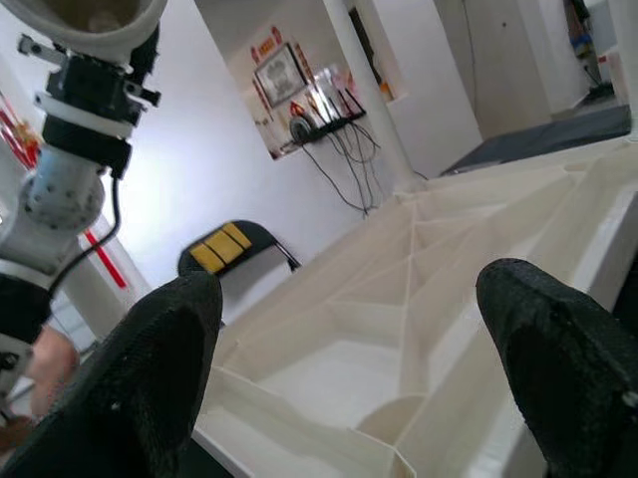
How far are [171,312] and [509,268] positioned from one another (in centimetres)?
7.2

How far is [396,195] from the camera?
734 millimetres

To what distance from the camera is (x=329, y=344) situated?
1.320 feet

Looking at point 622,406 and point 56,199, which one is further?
point 56,199

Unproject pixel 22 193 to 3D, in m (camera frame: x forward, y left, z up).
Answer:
(0.315, 0.230, 0.031)

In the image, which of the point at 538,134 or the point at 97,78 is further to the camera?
the point at 538,134

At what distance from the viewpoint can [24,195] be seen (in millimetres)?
315

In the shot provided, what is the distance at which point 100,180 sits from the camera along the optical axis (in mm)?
334

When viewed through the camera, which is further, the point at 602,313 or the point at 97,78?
the point at 97,78

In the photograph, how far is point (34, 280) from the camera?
330mm

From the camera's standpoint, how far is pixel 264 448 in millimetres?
275

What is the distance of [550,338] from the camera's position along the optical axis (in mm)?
71

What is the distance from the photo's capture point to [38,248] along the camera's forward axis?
0.327m

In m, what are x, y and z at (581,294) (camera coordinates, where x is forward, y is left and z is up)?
(0.075, -0.049, -0.011)

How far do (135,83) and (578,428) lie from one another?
0.336 meters

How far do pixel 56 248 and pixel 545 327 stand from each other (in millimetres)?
368

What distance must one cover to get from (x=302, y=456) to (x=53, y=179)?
0.881 ft

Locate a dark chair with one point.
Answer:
[224,244]
